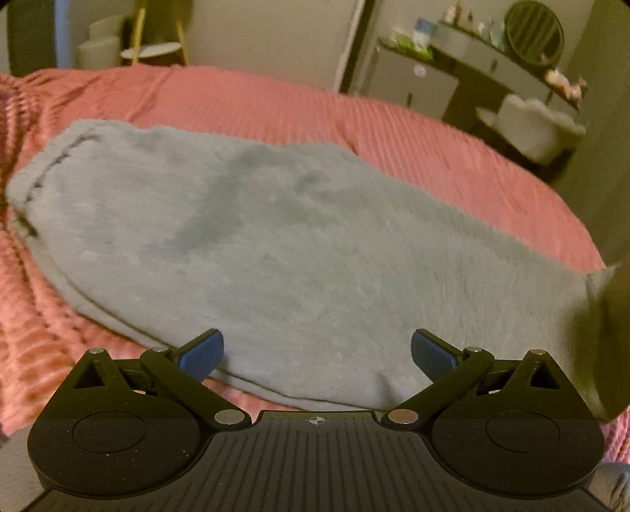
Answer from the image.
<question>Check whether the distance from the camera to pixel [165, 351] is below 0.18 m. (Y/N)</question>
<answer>Y</answer>
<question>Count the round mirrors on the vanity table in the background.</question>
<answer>There is one round mirror on the vanity table.</answer>
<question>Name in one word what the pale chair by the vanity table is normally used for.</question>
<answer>Sitting</answer>
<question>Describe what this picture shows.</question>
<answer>A gripper with two black jaws is in front of a grey cloth spread over a pink ribbed bedspread, with a vanity table, mirror and pale chair in the background.</answer>
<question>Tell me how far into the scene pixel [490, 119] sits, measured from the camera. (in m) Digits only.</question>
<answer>1.114</answer>
